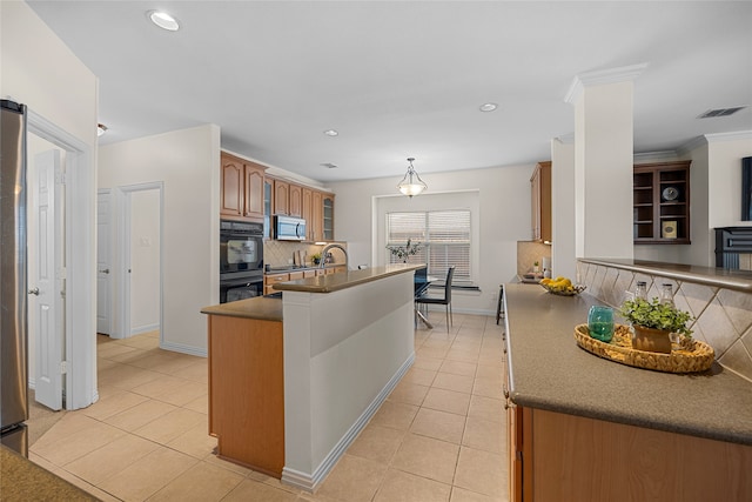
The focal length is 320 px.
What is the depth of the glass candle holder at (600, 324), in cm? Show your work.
Opposite edges: (601, 305), (601, 341)
Real size ~ 13.2 cm
Size in the image = 341 - 305 = 36 px
Depth = focal length * real size / size in the image = 320 * 13.2 / 36 = 117.3 cm
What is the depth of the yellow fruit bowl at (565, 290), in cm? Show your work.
Opposite edges: (540, 285), (585, 288)
Real size ~ 33.3 cm
Size in the image = sqrt((585 - 540)**2 + (288 - 285)**2) = 45 px
Depth = focal length * real size / size in the image = 320 * 33.3 / 45 = 236.8 cm
